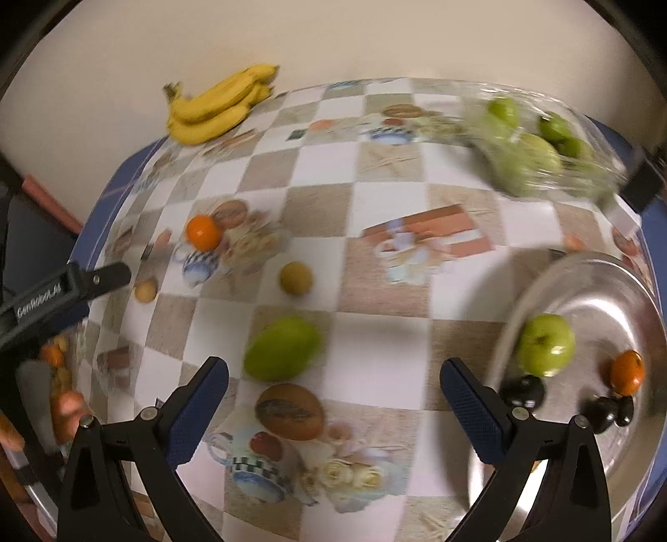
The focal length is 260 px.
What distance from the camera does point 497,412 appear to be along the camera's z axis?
0.207ft

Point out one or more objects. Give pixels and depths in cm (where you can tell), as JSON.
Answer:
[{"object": "metal bowl", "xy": [617, 283]}, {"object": "green mango", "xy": [282, 348], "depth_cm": 14.7}, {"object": "green apple", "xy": [546, 344], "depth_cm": 9.8}]

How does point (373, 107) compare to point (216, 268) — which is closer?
point (216, 268)

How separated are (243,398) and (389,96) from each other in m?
0.39

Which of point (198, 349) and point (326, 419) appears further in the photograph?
point (198, 349)

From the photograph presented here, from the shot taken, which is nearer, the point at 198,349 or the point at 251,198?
the point at 198,349

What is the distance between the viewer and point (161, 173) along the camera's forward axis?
13.51 inches

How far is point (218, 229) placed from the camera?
0.22 meters

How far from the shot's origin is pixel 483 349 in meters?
0.14

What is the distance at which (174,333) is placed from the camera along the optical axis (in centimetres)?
20.7

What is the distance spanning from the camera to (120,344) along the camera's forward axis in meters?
0.22

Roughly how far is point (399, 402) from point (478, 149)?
0.820 ft

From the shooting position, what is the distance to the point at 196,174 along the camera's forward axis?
0.985 ft

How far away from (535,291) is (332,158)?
21.9 centimetres

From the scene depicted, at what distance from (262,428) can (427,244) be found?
0.598ft

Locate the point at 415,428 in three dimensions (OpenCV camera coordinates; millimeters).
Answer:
(52, 90, 137)

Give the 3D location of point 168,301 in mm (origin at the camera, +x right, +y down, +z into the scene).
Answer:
(-169, 16, 224)

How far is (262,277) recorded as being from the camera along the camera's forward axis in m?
0.21
